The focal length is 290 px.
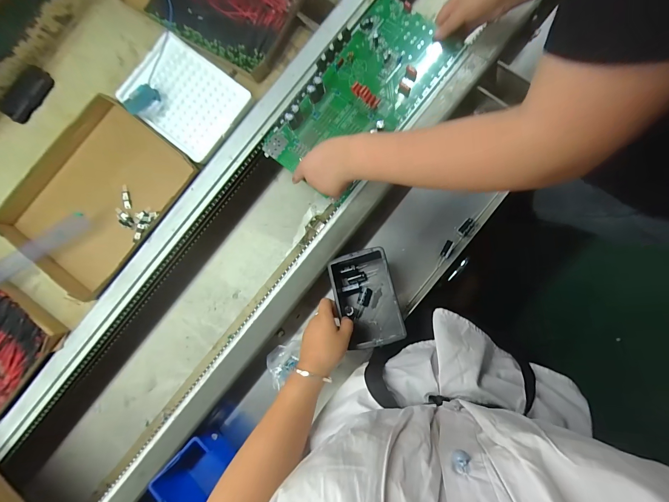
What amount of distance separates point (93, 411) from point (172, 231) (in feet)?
1.56

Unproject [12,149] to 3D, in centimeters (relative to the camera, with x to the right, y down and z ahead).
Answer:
(-59.5, -18.8, 53.4)

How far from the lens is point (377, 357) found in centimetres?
42.2

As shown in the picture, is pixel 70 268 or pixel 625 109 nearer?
pixel 625 109

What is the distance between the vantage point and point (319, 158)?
16.54 inches

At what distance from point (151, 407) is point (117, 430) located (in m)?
0.10

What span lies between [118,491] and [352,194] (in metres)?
0.66

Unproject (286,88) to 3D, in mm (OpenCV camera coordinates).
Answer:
(-84, -285, 508)

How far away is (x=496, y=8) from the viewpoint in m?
0.44

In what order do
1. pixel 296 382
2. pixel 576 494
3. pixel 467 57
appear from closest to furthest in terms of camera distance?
pixel 576 494 < pixel 296 382 < pixel 467 57

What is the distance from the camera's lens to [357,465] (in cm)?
17.6

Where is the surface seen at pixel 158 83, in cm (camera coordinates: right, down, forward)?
(-31.7, -30.2, 52.1)

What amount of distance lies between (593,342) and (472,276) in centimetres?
121.5

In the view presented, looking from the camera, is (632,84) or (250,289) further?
(250,289)

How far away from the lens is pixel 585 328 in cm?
157.5

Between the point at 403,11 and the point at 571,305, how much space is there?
1745mm

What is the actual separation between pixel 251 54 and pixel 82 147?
358 mm

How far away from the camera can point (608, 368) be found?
1533mm

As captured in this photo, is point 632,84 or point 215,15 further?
point 215,15

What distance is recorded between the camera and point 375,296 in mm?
494

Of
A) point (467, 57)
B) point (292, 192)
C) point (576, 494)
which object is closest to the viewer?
point (576, 494)

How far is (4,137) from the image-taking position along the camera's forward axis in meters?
0.53

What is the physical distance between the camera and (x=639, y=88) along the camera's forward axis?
0.632ft
